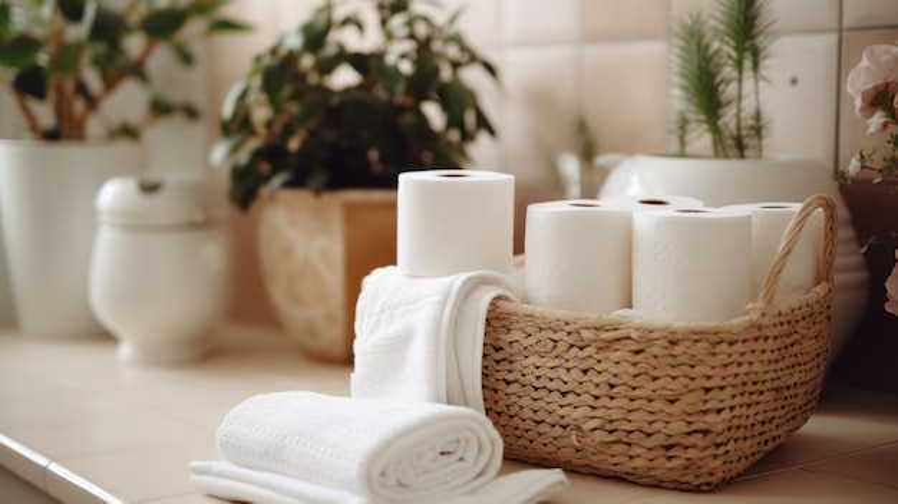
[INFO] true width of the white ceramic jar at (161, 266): 17 cm
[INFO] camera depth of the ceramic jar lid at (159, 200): 208 cm
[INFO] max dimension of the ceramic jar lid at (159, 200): 15 cm
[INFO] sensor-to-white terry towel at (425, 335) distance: 148 cm
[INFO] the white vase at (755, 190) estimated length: 27 cm
